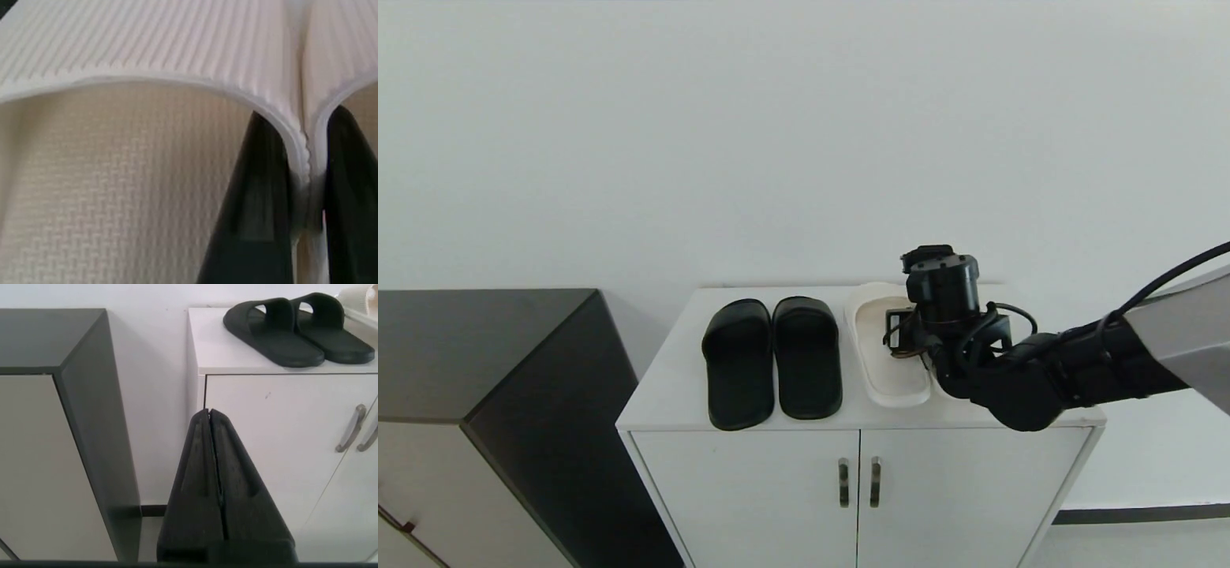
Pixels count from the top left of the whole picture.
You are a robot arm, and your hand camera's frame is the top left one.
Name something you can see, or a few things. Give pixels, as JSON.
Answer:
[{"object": "white slippers", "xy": [119, 97]}]

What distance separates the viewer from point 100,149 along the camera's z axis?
0.527ft

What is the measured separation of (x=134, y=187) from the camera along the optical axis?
15.6 cm

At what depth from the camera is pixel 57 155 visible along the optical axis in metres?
0.159

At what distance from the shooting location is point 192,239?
0.465ft

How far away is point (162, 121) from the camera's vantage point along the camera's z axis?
6.22 inches

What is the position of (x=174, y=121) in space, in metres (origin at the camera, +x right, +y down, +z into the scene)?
(-0.004, -0.007, 0.158)

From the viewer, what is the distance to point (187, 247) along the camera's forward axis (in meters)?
0.141

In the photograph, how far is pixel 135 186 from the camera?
0.156 metres

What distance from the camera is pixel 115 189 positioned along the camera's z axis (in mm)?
156

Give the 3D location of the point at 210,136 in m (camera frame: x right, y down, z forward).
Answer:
(0.009, -0.002, 0.156)
